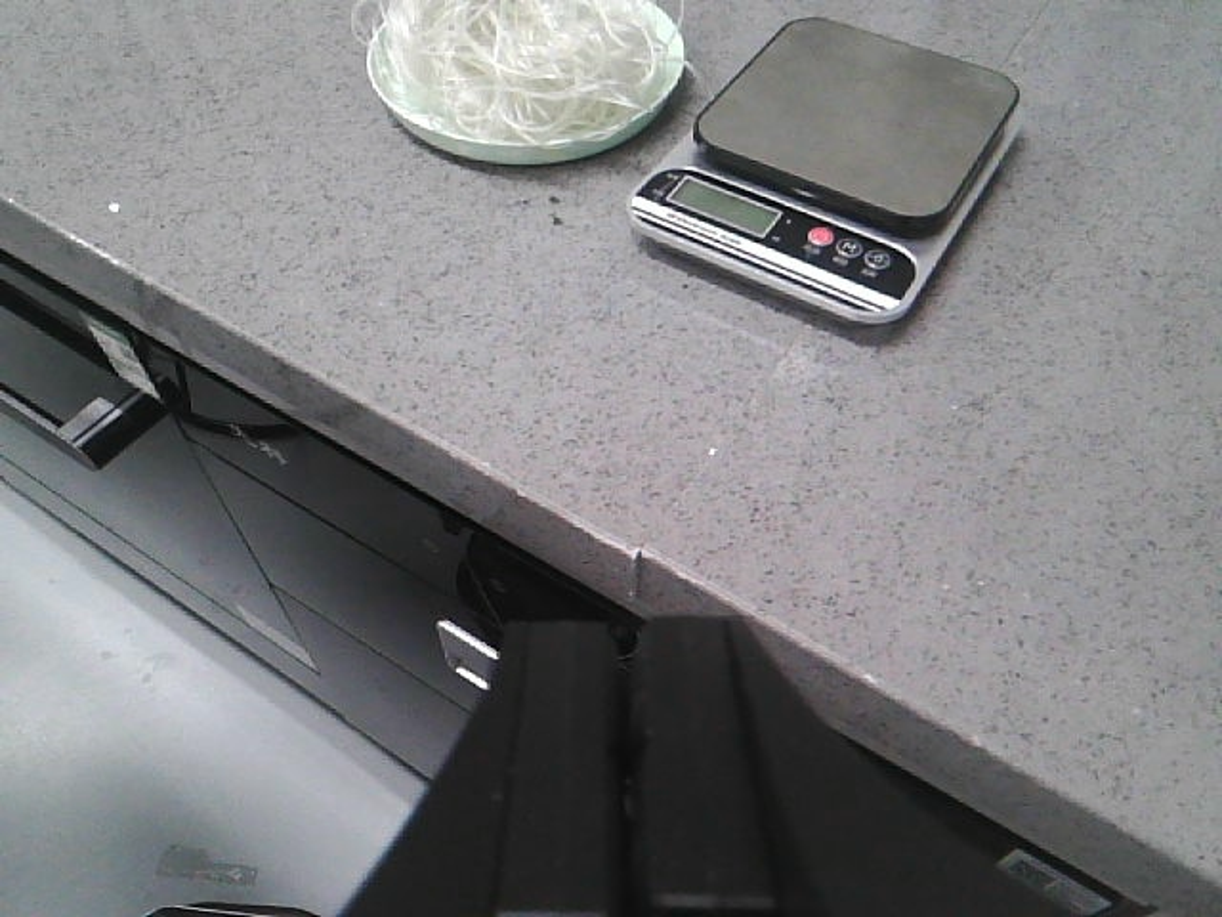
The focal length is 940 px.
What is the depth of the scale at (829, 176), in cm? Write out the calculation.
Actual size ≈ 14.1 cm
Edges: (705, 107), (965, 215)
Size in pixels = √((965 - 705)² + (215 - 107)²) = 282 px
Distance from the camera = focal length × actual size / size in pixels = 940 × 14.1 / 282 = 47.0 cm
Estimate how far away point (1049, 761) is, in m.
0.322
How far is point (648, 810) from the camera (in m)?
0.078
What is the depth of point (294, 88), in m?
0.563
